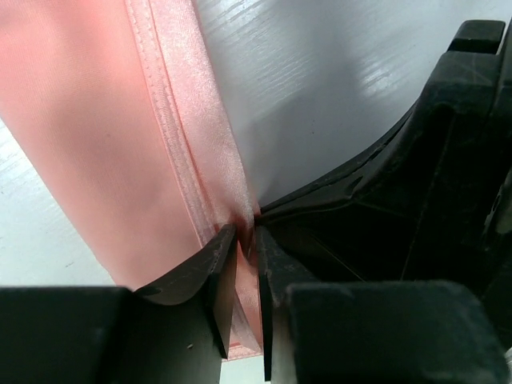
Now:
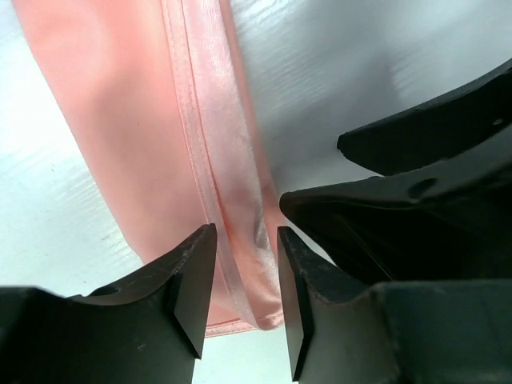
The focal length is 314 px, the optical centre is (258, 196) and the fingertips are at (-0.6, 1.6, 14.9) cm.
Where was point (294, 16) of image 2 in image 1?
[269, 13]
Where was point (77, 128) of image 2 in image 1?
[32, 145]
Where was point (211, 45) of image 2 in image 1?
[183, 41]
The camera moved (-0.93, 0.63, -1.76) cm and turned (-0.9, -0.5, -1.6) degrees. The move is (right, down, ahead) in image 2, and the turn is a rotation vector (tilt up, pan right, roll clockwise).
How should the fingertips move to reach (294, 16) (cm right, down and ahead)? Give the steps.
In image 1: (269, 13)
Lens distortion: small
Corrected for the turn = (269, 13) rotated by (0.9, 0.5, 1.6) degrees = (277, 7)
Shift in x = 277 - 294 = -17 px
Pixels from centre = 277 - 258 = 19 px
Depth = (focal length * move right - pixels from centre * move ahead) / shift = (314 * (-0.93) - 19 * (-1.76)) / (-17) = (-292.02 - (-33.44)) / (-17) = -258.58 / (-17) = 15.2 cm
Right of the camera = (x - centre x) * depth / focal length = (294 - 258) * 15.2 / 314 = 1.7 cm
Down from the camera = (y - centre y) * depth / focal length = (16 - 196) * 15.2 / 314 = -8.7 cm
From the fingertips = (right, down, depth) - fingertips = (1.7, -8.7, 15.2) - (-0.6, 1.6, 14.9) = (2.3, -10.3, 0.3) cm
Would closing now pinch that exact spot? no
